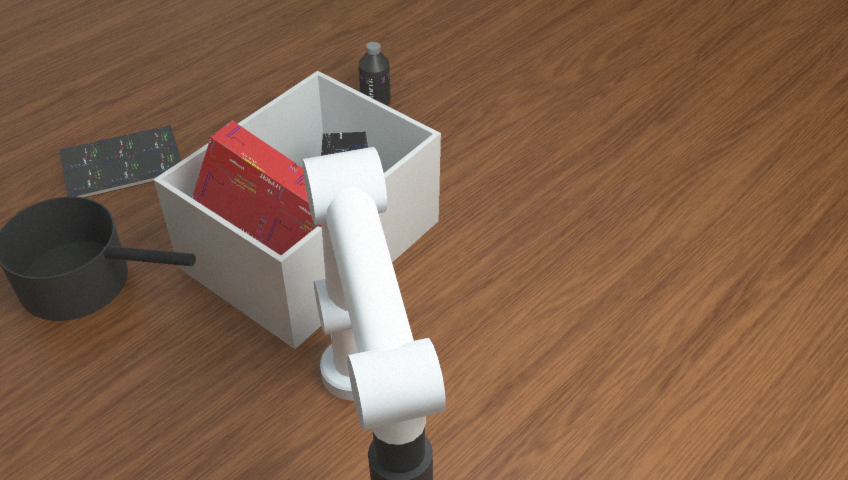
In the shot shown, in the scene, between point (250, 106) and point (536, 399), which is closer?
point (536, 399)

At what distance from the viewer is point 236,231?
4.658 feet

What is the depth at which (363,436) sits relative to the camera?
1.415m

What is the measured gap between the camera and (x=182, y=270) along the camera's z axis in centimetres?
165.7

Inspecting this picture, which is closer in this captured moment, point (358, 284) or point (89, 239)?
point (358, 284)

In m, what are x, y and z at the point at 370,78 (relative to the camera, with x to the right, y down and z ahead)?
(-0.115, -0.348, 1.932)

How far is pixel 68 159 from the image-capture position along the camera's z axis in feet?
6.085

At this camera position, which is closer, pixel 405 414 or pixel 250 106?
pixel 405 414

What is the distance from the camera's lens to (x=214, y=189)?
1.481 meters

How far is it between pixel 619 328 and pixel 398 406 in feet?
2.355

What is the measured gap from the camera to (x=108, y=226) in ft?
5.388

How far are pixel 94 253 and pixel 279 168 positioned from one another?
0.479 metres

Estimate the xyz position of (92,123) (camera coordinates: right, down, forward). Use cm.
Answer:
(-72.3, -25.4, 195.4)

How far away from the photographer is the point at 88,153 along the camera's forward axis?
6.130 feet

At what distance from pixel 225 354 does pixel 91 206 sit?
38.5 cm

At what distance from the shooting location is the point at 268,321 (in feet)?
5.044

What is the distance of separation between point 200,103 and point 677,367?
3.850 feet

